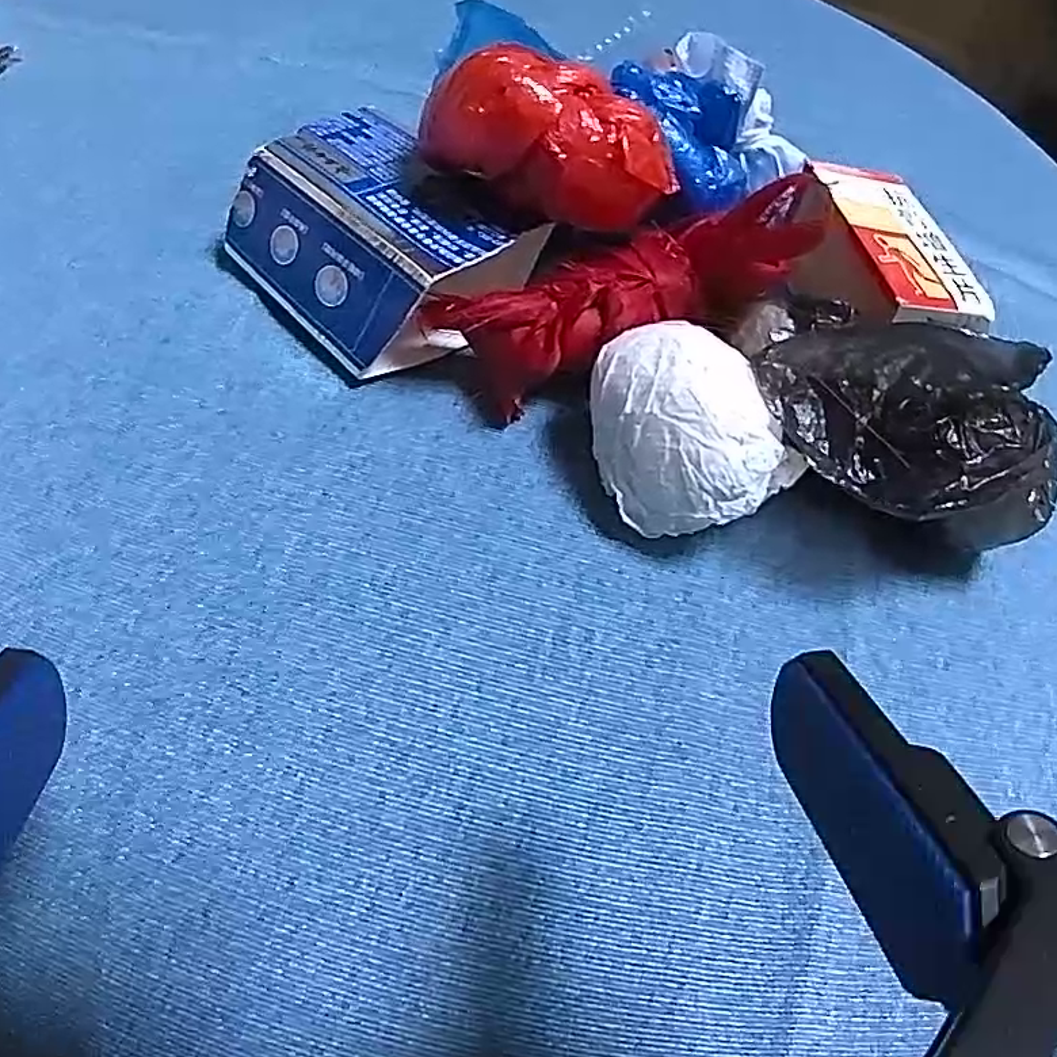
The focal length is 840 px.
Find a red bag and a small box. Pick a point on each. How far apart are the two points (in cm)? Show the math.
Red bag: at (561, 147), depth ≈ 21.9 cm
Small box: at (343, 225), depth ≈ 23.9 cm
Offset in the image plane ≈ 6.4 cm
Depth offset = 23.9 - 21.9 = 2.0 cm
Straight-line distance = √(offset in the image plane² + depth offset²) = √(6.4² + 2.0²) = 6.7 cm
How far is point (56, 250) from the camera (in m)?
0.29
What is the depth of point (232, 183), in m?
0.32
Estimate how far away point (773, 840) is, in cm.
16.1
